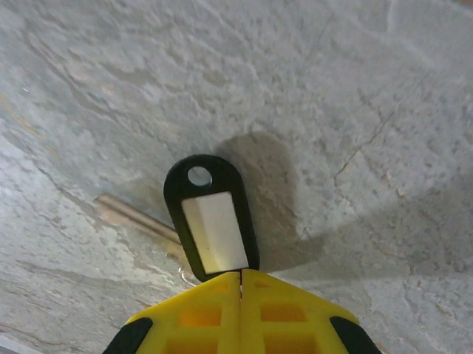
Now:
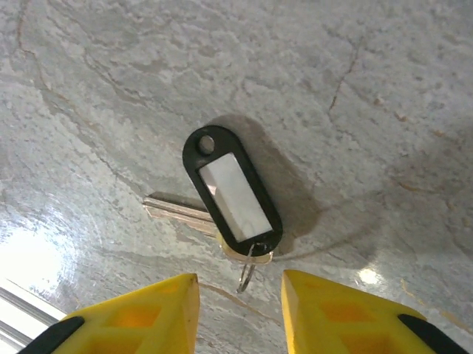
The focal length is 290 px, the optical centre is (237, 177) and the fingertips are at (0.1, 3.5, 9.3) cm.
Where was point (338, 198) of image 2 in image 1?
[319, 252]
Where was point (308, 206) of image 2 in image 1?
[288, 254]
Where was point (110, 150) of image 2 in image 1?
[55, 161]
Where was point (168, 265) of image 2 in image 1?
[118, 288]
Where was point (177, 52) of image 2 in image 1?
[173, 68]
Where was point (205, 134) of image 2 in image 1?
[201, 165]
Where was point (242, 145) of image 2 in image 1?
[243, 186]
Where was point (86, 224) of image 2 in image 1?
[9, 237]
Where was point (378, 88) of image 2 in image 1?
[390, 165]
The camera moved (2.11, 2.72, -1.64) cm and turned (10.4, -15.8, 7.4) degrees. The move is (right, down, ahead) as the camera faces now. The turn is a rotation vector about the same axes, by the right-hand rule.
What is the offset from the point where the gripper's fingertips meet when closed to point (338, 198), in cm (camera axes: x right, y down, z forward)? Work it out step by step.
Same point in image 1: (319, 252)
Lens distortion: small
Corrected for the turn = (319, 252) rotated by (-10.4, 15.8, -7.4) degrees = (441, 307)
Shift in y = 307 - 198 = 109 px
Pixels from centre = 307 - 177 = 130 px
Depth = (focal length * move down - pixels from centre * move ahead) / shift = (290 * 2.72 - 130 * (-1.64)) / 109 = (788.8 - (-213.2)) / 109 = 1002 / 109 = 9.2 cm
Right of the camera = (x - centre x) * depth / focal length = (338 - 237) * 9.2 / 290 = 3.2 cm
Down from the camera = (y - centre y) * depth / focal length = (198 - 177) * 9.2 / 290 = 0.7 cm
Offset = (right, down, depth) - fingertips = (3.2, 0.7, 9.2) - (0.1, 3.5, 9.3) = (3.1, -2.8, -0.1) cm
Between the fingers? no
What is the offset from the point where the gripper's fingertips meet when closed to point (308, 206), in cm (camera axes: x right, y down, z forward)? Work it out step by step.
Same point in image 1: (288, 254)
Lens distortion: small
Corrected for the turn = (288, 254) rotated by (-10.4, 15.8, -7.4) degrees = (400, 311)
Shift in y = 311 - 206 = 105 px
Pixels from centre = 311 - 177 = 134 px
Depth = (focal length * move down - pixels from centre * move ahead) / shift = (290 * 2.72 - 134 * (-1.64)) / 105 = (788.8 - (-219.76)) / 105 = 1008.56 / 105 = 9.6 cm
Right of the camera = (x - centre x) * depth / focal length = (308 - 237) * 9.6 / 290 = 2.4 cm
Down from the camera = (y - centre y) * depth / focal length = (206 - 177) * 9.6 / 290 = 1.0 cm
Offset = (right, down, depth) - fingertips = (2.4, 1.0, 9.6) - (0.1, 3.5, 9.3) = (2.3, -2.5, 0.3) cm
Between the fingers? no
